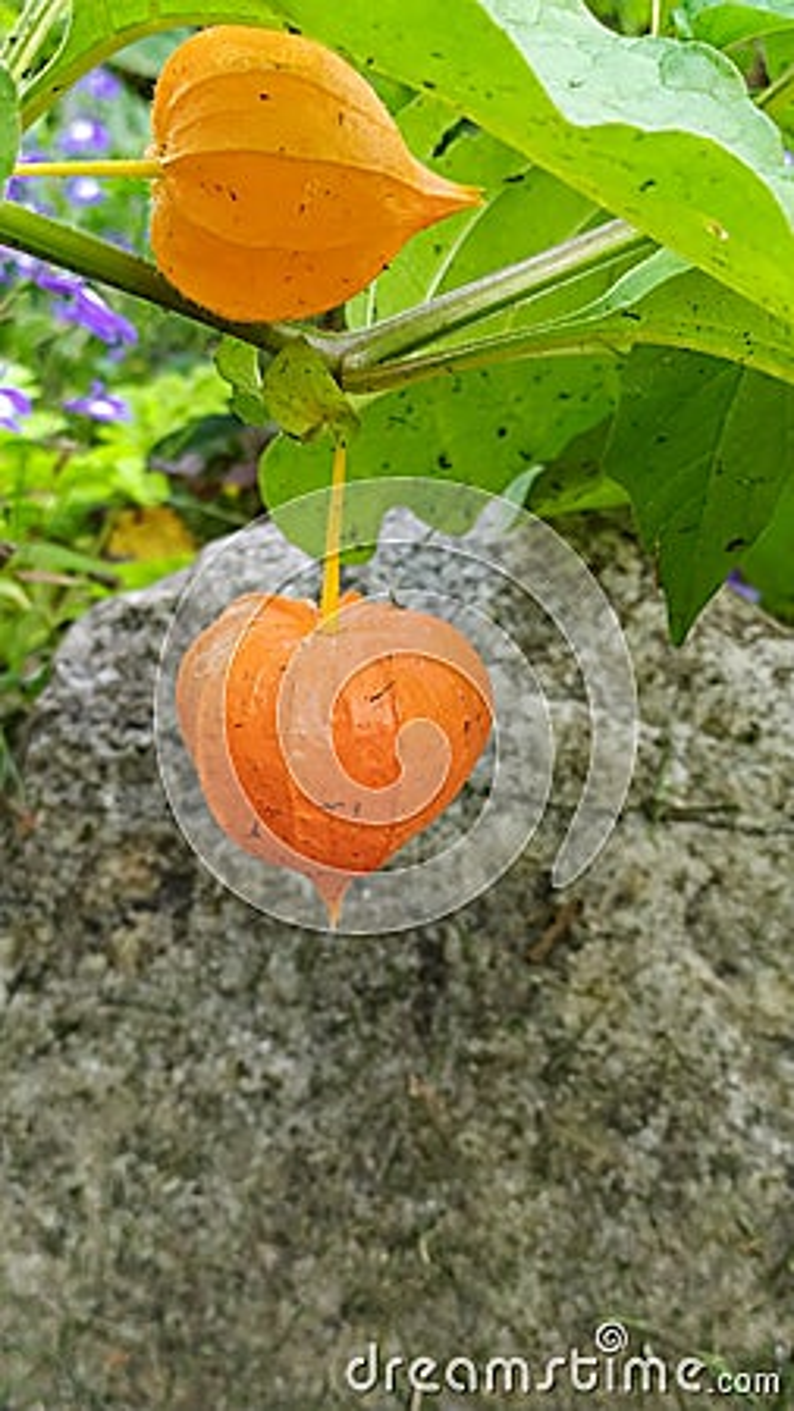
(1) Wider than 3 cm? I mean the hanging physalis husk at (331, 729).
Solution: yes
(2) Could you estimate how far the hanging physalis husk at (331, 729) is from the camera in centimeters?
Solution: 38.8 cm
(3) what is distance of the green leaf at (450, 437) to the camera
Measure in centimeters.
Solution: 51.0 cm
